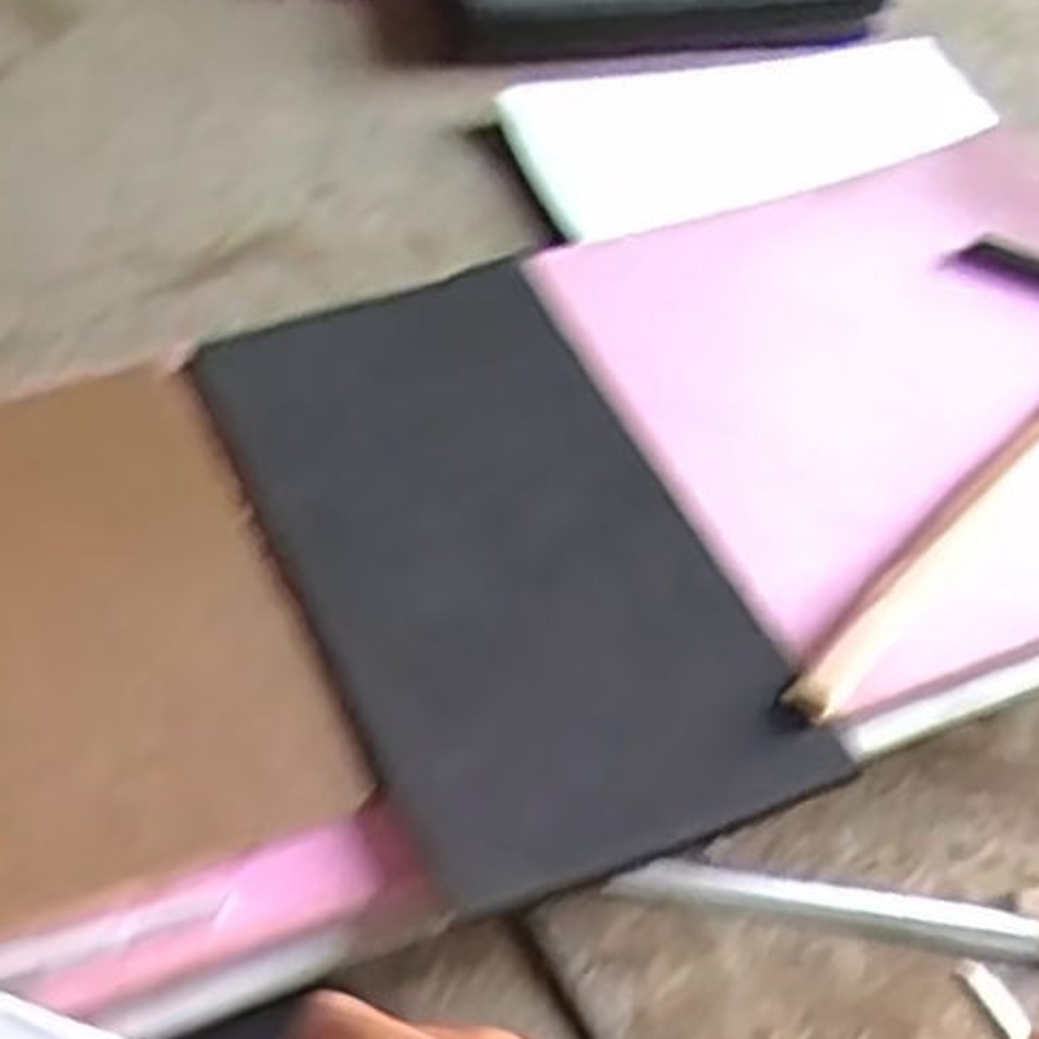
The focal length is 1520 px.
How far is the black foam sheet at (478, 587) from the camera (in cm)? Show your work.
Edge pixels: (381, 297), (642, 865)
Actual span ≈ 23.1 cm
Span in pixels = sqrt((642 - 381)^2 + (865 - 297)^2) = 625 px
Distance from the camera = focal length * actual span / span in pixels = 1520 * 23.1 / 625 = 56.2 cm
